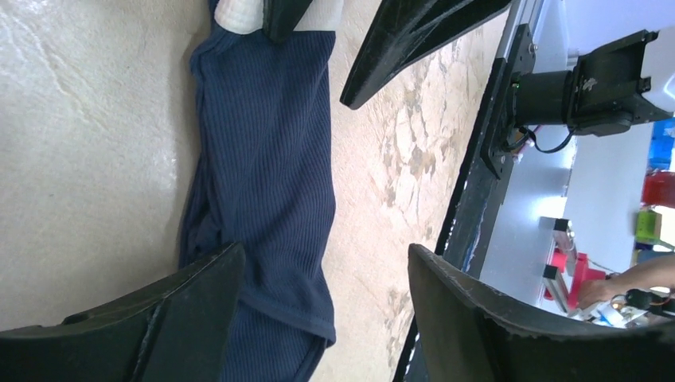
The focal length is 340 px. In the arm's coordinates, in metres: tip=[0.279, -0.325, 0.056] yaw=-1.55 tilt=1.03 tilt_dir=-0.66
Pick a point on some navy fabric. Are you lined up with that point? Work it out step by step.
Navy fabric: pixel (261, 203)
Where the gripper would land if lowered vertically: (287, 238)
Offset right in the picture ~ -0.012 m
Offset up in the picture ~ 0.017 m
Picture right, in the arm's axes = (cos(yaw), sin(yaw)) = (cos(-1.55), sin(-1.55)) = (0.021, -1.000)
Picture up, in the arm's axes = (-sin(yaw), cos(yaw)) = (1.000, 0.021)
Move = offset right * picture right + offset up * picture up = -0.012 * (0.021, -1.000) + 0.017 * (1.000, 0.021) = (0.017, 0.012) m
Target = tip + move = (0.279, -0.325) + (0.017, 0.012) = (0.296, -0.313) m
Distance to move = sqrt(0.017**2 + 0.012**2) = 0.021 m
Lined up (within 0.02 m)? 0.021 >= 0.02, so no
